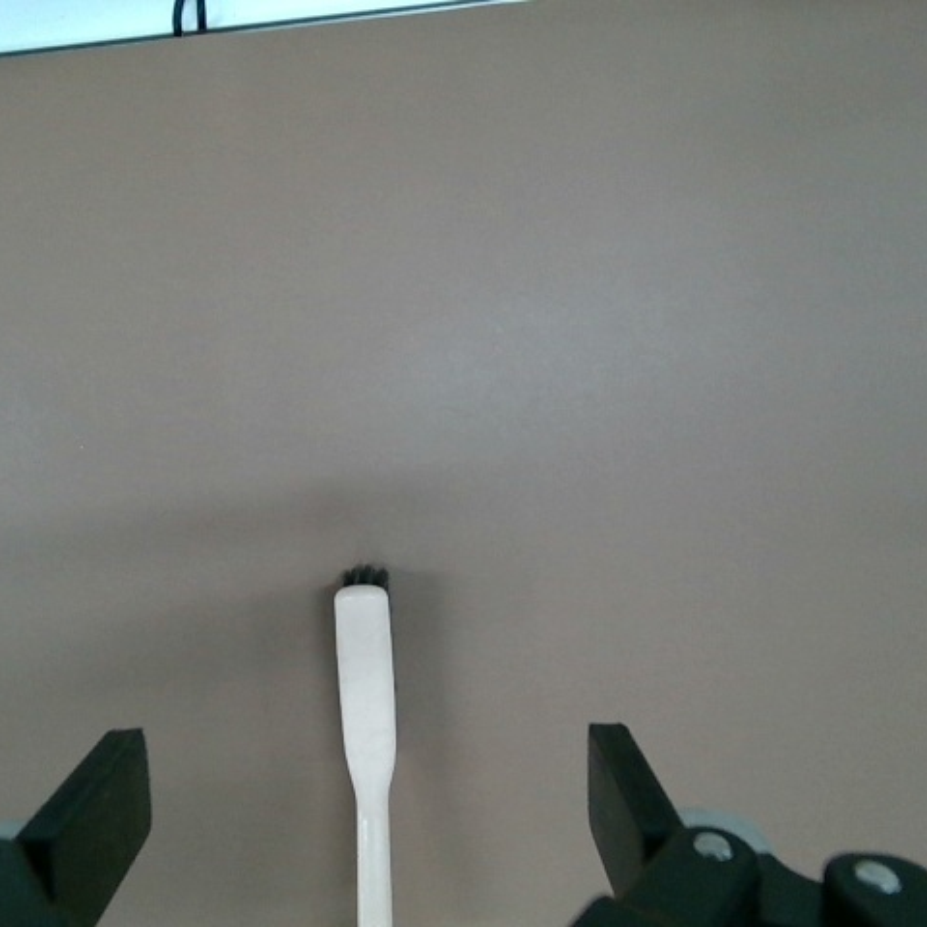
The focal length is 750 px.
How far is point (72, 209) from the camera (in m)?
0.558
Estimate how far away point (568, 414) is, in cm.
56.7
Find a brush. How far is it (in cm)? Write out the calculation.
Location: (364, 617)
Edge pixels: (344, 748), (394, 745)
Size in the image = √((394 − 344)² + (748 − 745)²) = 50 px
Actual size ≈ 3.6 cm
Distance = focal length × actual size / size in the image = 750 × 3.6 / 50 = 54.0 cm
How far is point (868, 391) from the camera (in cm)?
56.6
